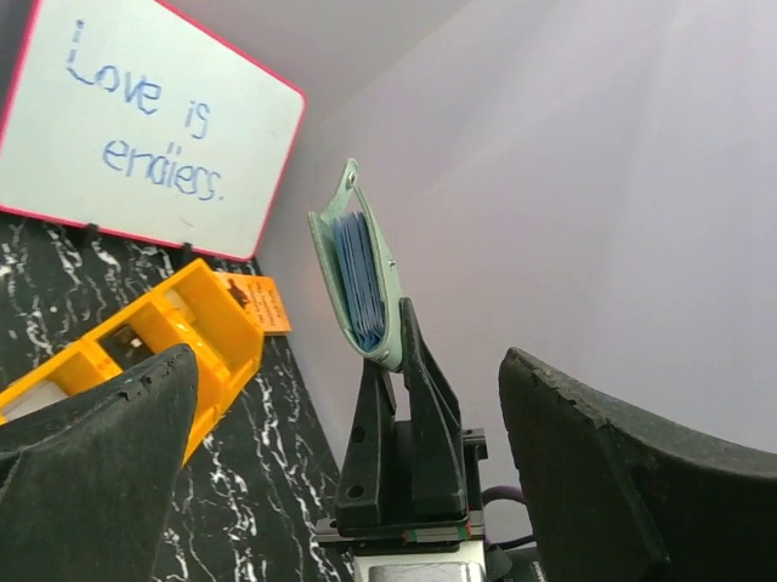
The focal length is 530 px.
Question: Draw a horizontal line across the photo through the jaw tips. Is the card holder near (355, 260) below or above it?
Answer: In the photo, the card holder near (355, 260) is above the jaw tips.

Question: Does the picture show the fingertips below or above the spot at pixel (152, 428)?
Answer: In the picture, the fingertips are above the spot at pixel (152, 428).

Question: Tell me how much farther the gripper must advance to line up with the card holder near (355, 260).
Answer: Around 8.1 cm forward.

